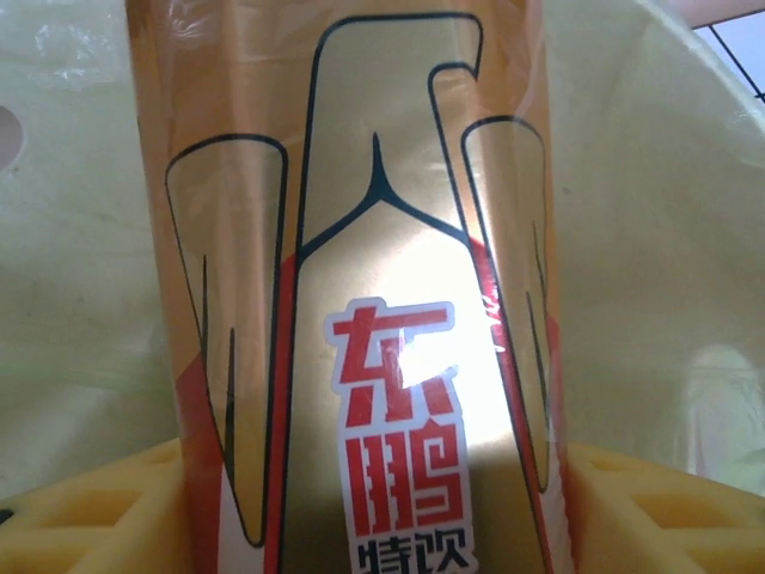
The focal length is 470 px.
Q: What distance lies between the upright gold-and-orange bottle at (359, 299) and the tips of the gripper? Reply in plain English.
A: The straight-line distance between the gripper tips and the upright gold-and-orange bottle at (359, 299) is 4.3 cm.
